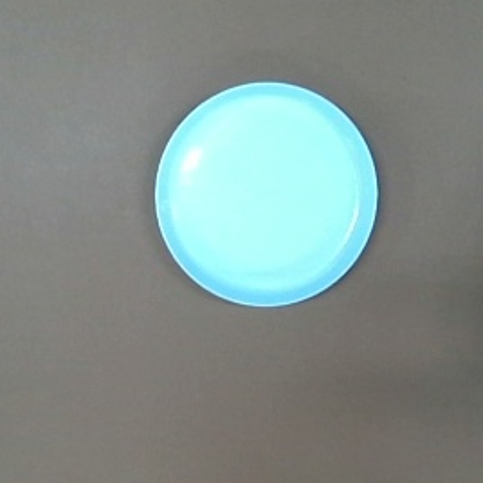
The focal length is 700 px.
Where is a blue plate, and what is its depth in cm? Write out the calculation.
Pixel: (269, 186)
Edges: (265, 83), (265, 305)
Apparent size = 305 − 83 = 222 px
True size ≈ 18.5 cm
Depth = focal length × true size / apparent size = 700 × 18.5 / 222 = 58.3 cm
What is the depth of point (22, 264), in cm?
61.7
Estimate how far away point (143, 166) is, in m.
0.601
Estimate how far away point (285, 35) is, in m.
0.581
